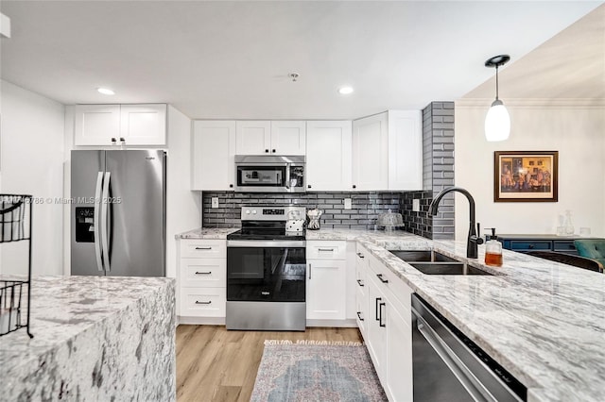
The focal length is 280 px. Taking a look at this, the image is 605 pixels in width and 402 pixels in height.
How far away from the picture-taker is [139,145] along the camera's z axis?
271 cm

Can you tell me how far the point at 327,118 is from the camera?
10.3 ft

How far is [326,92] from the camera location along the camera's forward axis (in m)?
2.39

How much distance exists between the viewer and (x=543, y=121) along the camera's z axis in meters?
3.02

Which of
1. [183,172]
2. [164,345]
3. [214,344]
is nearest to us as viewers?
[164,345]

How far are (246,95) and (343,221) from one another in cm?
184

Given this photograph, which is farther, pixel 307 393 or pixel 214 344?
pixel 214 344

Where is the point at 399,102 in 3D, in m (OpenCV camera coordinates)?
(0.90, -0.92, 2.63)

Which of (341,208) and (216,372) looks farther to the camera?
(341,208)

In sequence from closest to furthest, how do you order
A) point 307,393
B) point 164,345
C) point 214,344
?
point 164,345 < point 307,393 < point 214,344

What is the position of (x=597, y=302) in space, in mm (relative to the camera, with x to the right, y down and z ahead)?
(1037, 357, 991)

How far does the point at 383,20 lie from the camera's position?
56.6 inches

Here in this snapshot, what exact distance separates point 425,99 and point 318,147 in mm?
1178

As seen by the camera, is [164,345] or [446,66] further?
[446,66]

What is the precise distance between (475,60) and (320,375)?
2.42m

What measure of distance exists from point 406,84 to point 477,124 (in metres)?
1.31

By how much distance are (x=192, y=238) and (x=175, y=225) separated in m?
0.21

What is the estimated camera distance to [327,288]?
2.84 metres

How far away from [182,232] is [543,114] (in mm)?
4025

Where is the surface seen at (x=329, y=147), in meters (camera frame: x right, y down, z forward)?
(0.30, -0.60, 3.19)

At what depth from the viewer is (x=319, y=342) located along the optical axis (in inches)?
101

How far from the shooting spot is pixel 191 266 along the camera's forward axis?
2.85 metres

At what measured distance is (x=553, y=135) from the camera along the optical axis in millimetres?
3023
